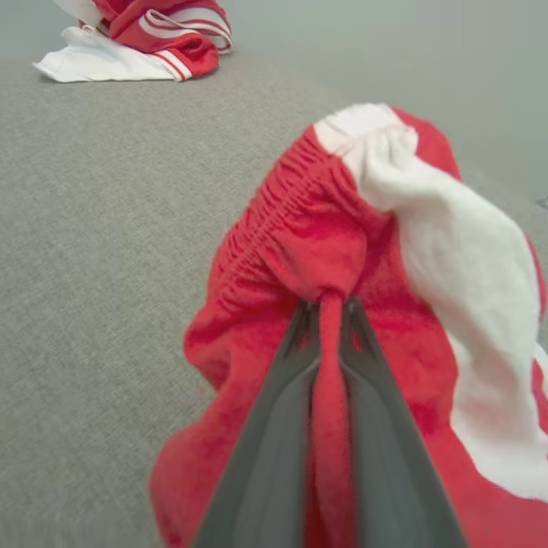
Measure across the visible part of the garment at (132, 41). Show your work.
Real size ≈ 17.0 cm
Endpoints: (66, 41), (231, 41)
Apparent size = 231 - 66 = 165 px
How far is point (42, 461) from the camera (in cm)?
14.0
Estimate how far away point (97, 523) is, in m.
0.130
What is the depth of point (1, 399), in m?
0.153
